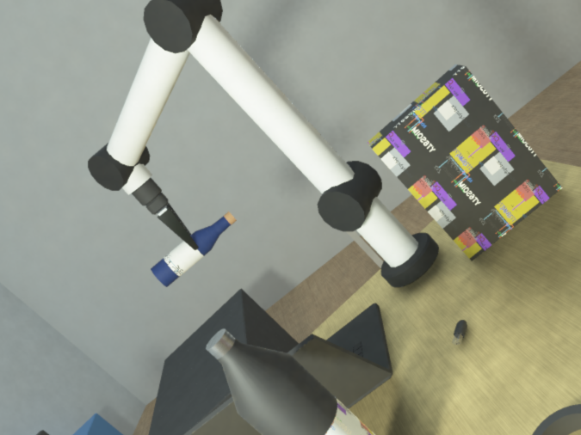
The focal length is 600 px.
| range to the plug @ (460,332) (cm) | 88.3 |
| deeper of the bottle @ (304,416) and the box @ (465,162) | box |
| point (104,150) camera distance (cm) | 134.5 |
| camera depth of point (248,426) (cm) | 89.7 |
| point (373,315) camera distance (cm) | 113.1 |
| distance from camera to point (392,136) (cm) | 97.4 |
